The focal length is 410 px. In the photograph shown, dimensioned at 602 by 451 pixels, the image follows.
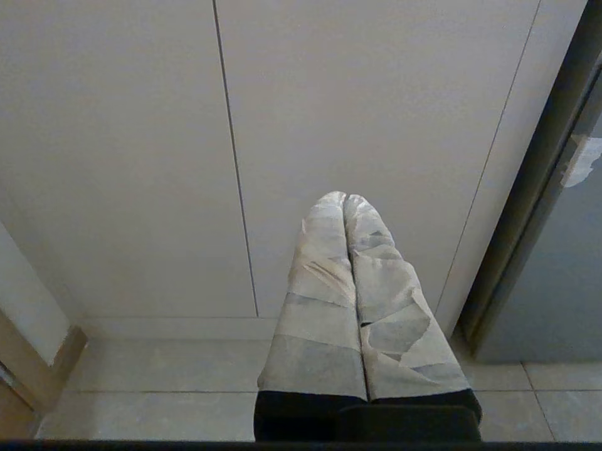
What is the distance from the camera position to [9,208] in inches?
34.64

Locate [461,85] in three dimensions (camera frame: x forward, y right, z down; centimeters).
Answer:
(71.2, 28.1, -24.6)

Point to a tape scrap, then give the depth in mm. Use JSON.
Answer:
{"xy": [586, 160], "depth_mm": 721}

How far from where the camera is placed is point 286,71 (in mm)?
682

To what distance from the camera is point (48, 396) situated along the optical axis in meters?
1.037

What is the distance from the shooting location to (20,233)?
0.933 metres

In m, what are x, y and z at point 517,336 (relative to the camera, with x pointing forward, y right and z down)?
(1.119, 0.605, 0.309)

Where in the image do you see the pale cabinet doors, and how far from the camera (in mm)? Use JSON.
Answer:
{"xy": [94, 157], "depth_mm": 796}

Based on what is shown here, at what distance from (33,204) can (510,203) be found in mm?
1056

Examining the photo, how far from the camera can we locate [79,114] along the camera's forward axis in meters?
0.735

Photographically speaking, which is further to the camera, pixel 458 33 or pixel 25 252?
pixel 25 252

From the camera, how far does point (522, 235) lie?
0.908 metres

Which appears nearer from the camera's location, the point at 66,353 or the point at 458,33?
the point at 458,33

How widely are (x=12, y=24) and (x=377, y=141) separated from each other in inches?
24.80

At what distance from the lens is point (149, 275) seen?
104.0 cm

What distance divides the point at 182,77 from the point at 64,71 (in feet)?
0.635

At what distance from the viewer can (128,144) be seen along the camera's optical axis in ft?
2.551

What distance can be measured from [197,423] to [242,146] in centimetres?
73.1
